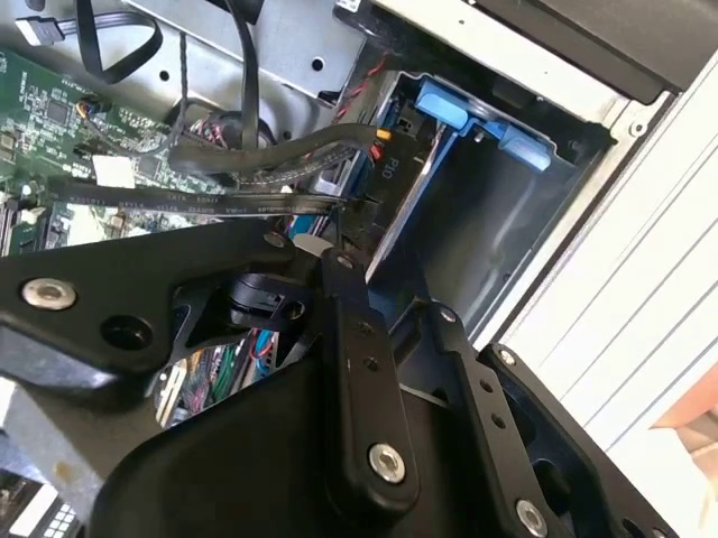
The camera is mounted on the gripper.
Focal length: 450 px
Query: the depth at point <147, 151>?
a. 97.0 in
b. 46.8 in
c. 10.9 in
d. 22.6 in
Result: c
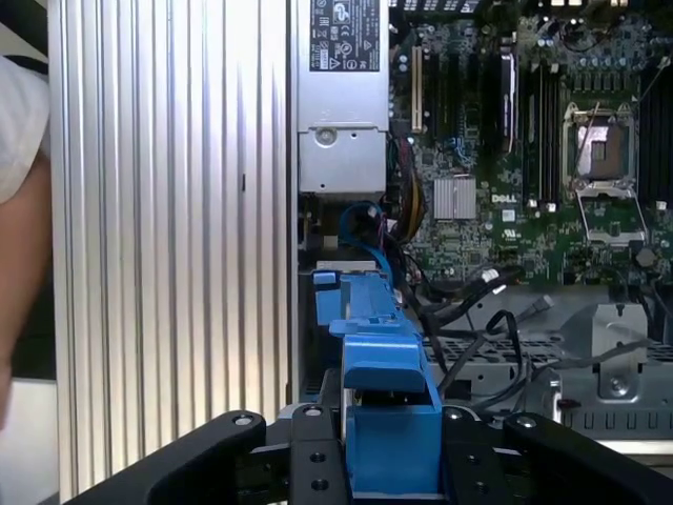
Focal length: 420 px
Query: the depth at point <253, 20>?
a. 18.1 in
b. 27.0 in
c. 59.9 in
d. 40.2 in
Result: a
